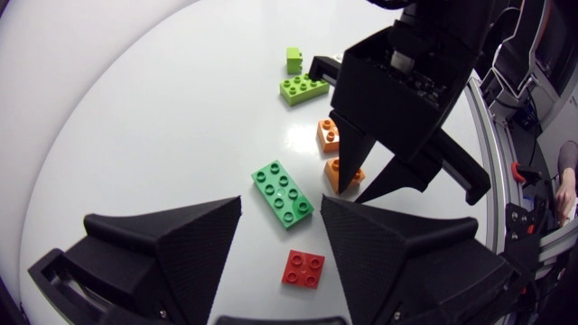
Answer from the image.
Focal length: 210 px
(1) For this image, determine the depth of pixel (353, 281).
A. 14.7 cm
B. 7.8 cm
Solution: B.
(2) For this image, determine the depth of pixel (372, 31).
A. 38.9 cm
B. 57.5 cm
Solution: A.
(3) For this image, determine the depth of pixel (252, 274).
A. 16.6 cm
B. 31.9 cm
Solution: A.
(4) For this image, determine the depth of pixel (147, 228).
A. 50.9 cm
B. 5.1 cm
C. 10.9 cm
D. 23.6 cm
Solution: B.
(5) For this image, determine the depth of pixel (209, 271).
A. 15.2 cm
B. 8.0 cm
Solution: B.
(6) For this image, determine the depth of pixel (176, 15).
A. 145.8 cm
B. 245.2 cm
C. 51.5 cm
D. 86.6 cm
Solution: C.
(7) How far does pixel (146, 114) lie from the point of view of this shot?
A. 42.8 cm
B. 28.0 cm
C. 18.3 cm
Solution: B.
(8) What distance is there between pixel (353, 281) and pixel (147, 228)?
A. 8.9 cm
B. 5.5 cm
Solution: A.
